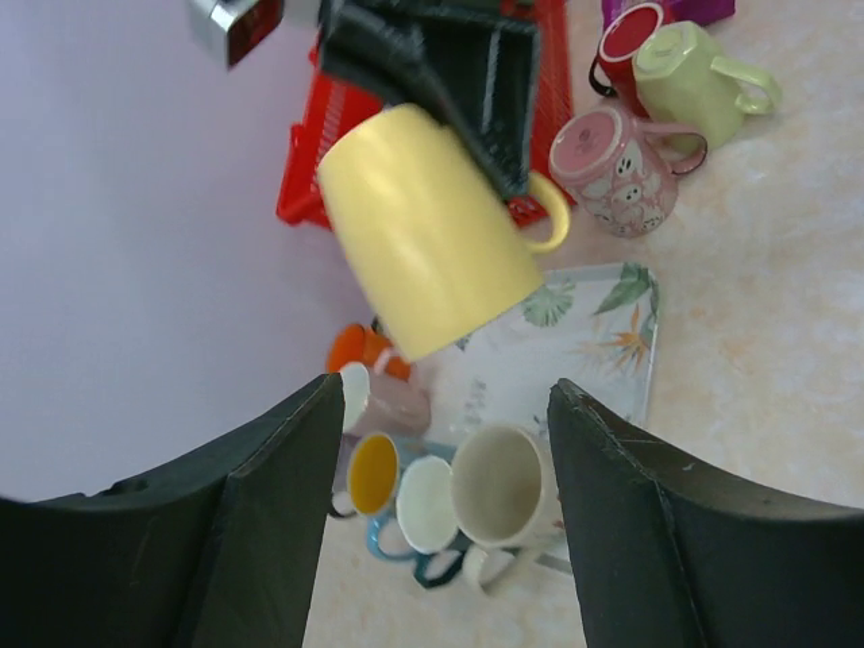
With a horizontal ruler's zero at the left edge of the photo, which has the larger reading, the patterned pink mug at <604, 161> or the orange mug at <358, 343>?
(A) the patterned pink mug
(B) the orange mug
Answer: A
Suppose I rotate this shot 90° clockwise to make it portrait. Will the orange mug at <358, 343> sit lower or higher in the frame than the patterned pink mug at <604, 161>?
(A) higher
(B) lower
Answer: A
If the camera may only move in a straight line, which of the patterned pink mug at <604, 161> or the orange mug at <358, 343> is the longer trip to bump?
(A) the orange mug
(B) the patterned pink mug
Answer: A
